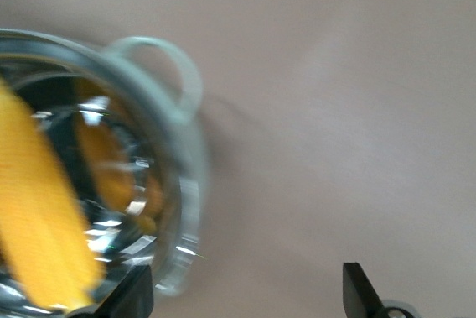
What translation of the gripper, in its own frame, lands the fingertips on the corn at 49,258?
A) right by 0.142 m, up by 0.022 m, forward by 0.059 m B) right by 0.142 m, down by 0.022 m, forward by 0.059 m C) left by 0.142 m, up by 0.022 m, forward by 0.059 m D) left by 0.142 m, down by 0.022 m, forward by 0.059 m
D
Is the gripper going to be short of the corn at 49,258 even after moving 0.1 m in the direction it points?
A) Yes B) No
B
